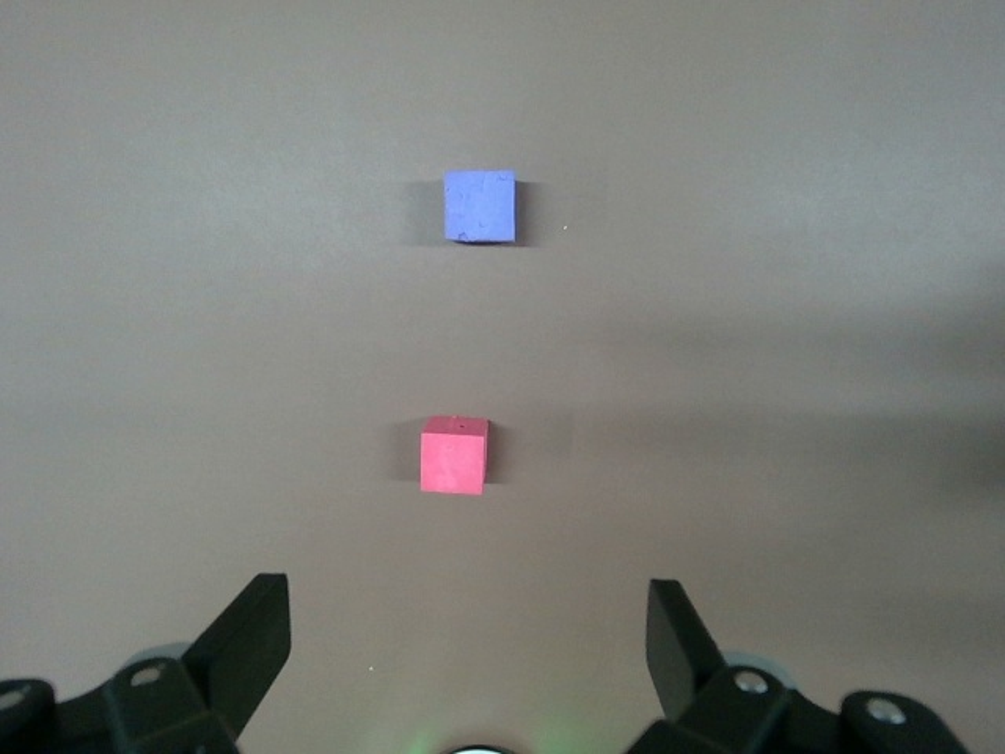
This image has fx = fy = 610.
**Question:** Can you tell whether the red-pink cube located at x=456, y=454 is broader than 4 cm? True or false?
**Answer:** True.

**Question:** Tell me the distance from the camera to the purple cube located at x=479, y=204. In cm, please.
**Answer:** 53.1

